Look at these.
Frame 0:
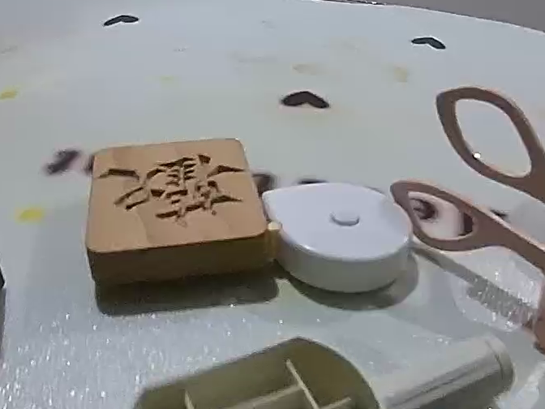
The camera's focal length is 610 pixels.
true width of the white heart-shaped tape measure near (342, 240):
4.9cm
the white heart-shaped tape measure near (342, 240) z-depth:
21.0cm
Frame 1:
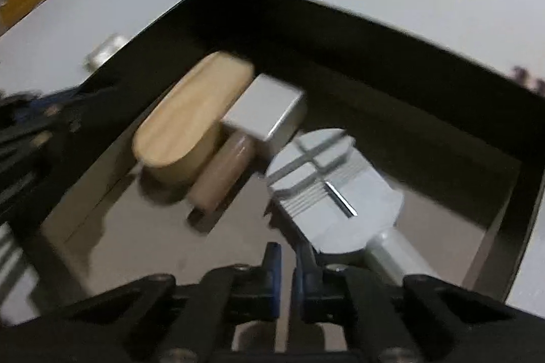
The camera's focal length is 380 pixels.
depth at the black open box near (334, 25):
17.6cm
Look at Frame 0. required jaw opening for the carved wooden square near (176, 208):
6.4cm
